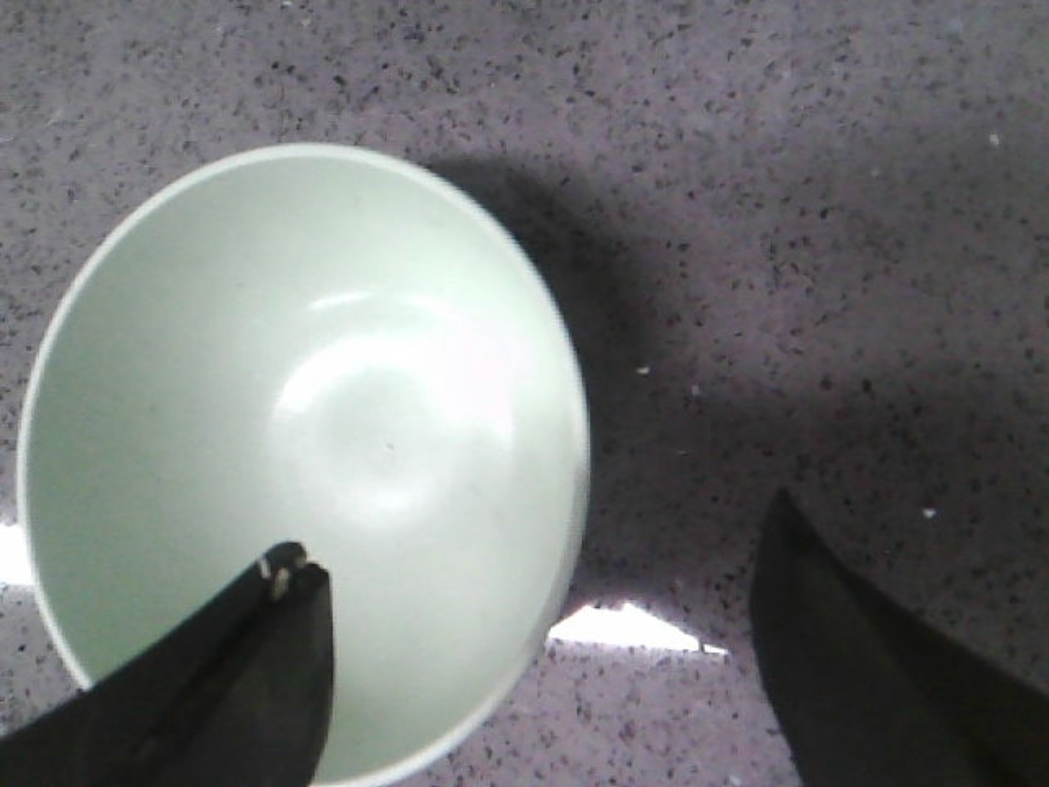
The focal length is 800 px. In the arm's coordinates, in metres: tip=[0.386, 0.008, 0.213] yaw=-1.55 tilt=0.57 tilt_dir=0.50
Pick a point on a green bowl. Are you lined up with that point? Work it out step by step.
Green bowl: at (312, 351)
Where the gripper would land: (645, 548)
Error right in the image ≈ -0.093 m
Error up in the image ≈ 0.057 m
Image right, in the arm's axes = (cos(yaw), sin(yaw)) = (cos(-1.55), sin(-1.55)) = (0.021, -1.000)
Image up, in the arm's axes = (-sin(yaw), cos(yaw)) = (1.000, 0.021)
Move = error right × image right + error up × image up = -0.093 × (0.021, -1.000) + 0.057 × (1.000, 0.021) = (0.055, 0.094) m
Goal = tip + move = (0.386, 0.008) + (0.055, 0.094) = (0.441, 0.102) m
Length of the move = √(0.055² + 0.094²) = 0.109 m
Lined up (within 0.02 m)? 0.109 ≥ 0.02, so no
